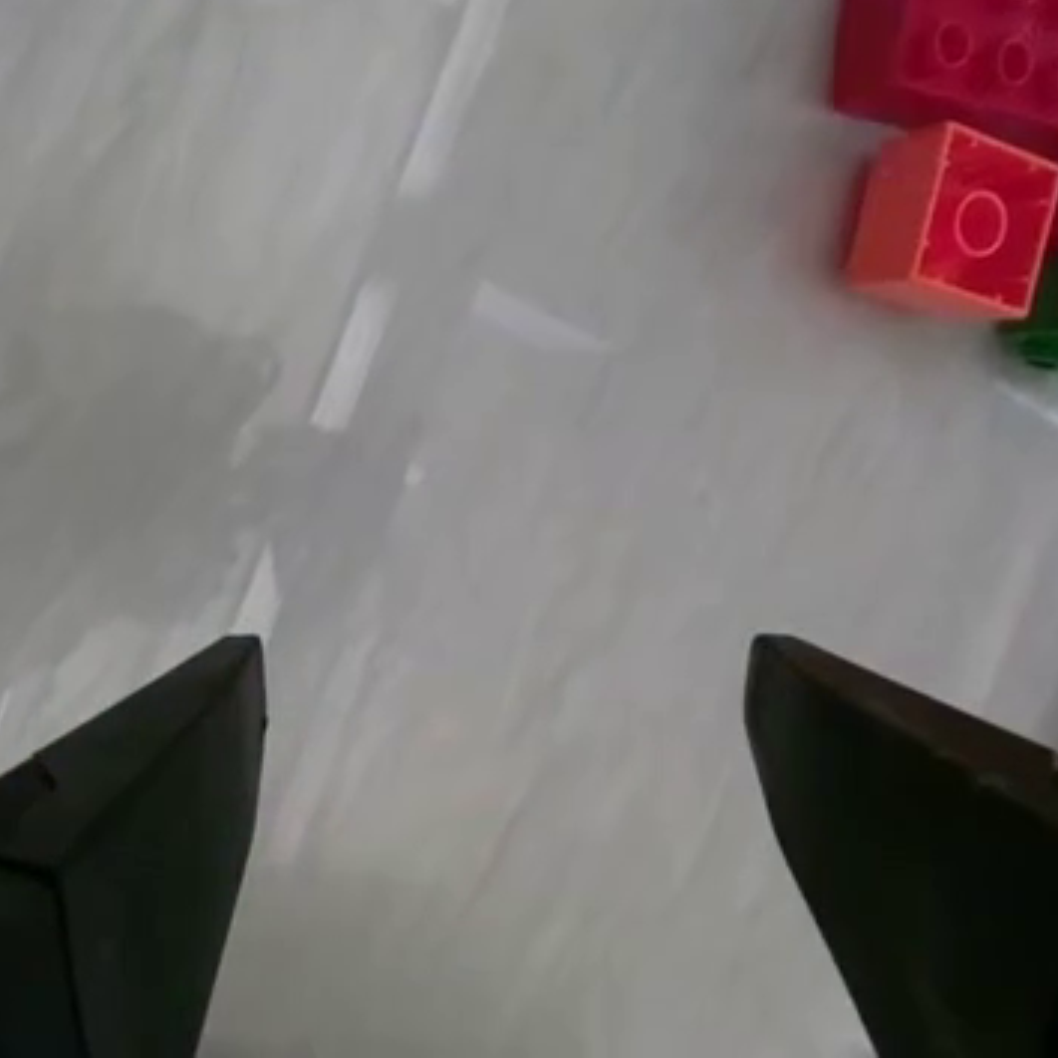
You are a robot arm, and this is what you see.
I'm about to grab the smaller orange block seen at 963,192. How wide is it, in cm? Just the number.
3.9

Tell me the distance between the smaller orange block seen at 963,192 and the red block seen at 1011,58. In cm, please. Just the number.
2.9

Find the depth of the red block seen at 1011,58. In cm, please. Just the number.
20.0

